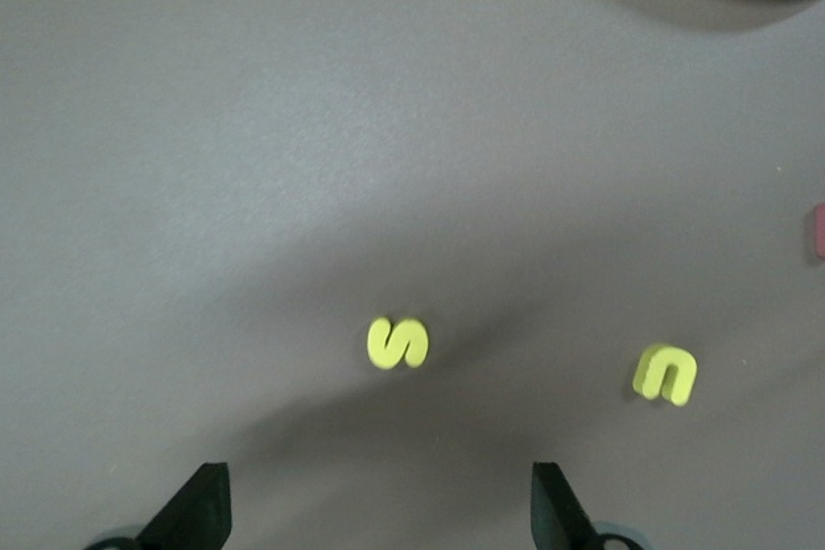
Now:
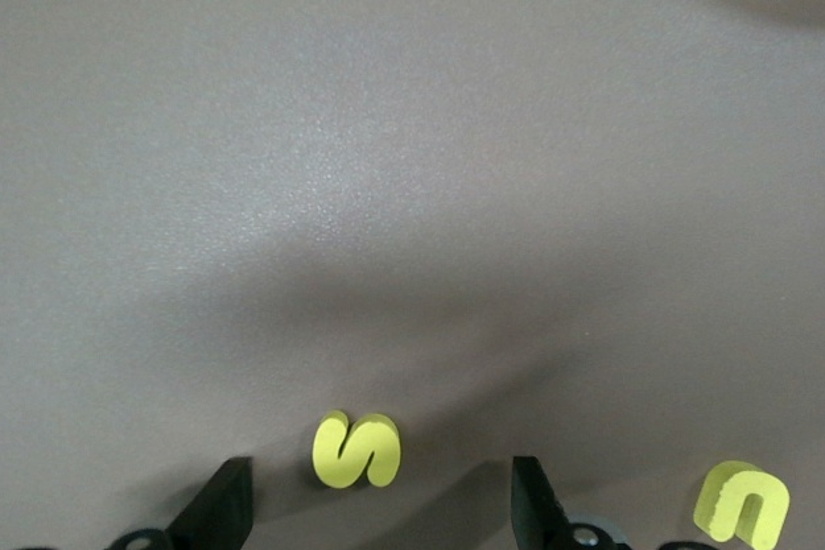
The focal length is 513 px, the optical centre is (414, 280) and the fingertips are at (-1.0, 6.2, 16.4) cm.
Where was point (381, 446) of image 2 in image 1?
[414, 337]
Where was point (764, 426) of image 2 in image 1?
[680, 318]
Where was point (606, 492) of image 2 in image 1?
[572, 369]
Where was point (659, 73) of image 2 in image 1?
[601, 68]
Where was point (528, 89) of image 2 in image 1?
[509, 83]
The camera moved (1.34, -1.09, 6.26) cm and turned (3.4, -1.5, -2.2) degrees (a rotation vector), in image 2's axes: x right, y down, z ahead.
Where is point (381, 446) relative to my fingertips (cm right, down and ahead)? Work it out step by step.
Same point in image 1: (414, 337)
Lens distortion: small
Corrected for the turn = (414, 337) rotated by (-3.4, 1.5, 2.2) degrees = (425, 368)
Parallax in y = 368 − 446 = -78 px
Pixels from centre = 368 − 280 = 88 px
Depth = (focal length × move down − pixels from centre × move ahead) / parallax = (513 × (-1.09) − 88 × 6.26) / (-78) = (-559.17 − 550.88) / (-78) = -1110.05 / (-78) = 14.2 cm
Right of the camera = (x − centre x) × depth / focal length = (381 − 414) × 14.2 / 513 = -0.9 cm
Down from the camera = (y − centre y) × depth / focal length = (446 − 280) × 14.2 / 513 = 4.6 cm
From the fingertips = (right, down, depth) − fingertips = (-0.9, 4.6, 14.2) − (-1.0, 6.2, 16.4) = (0.1, -1.6, -2.2) cm
Between the fingers? maybe
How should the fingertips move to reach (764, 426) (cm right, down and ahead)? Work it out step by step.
Same point in image 1: (680, 318)
Lens distortion: small
Corrected for the turn = (680, 318) rotated by (-3.4, 1.5, 2.2) degrees = (697, 360)
Parallax in x = 697 − 764 = -67 px
Pixels from centre = 697 − 414 = 283 px
Depth = (focal length × move right − pixels from centre × move ahead) / parallax = (513 × 1.34 − 283 × 6.26) / (-67) = (687.42 − 1771.58) / (-67) = -1084.16 / (-67) = 16.2 cm
Right of the camera ≈ 11.2 cm
Down from the camera ≈ 4.7 cm
From the fingertips = (right, down, depth) − fingertips = (11.2, 4.7, 16.2) − (-1.0, 6.2, 16.4) = (12.2, -1.5, -0.2) cm
Between the fingers? no
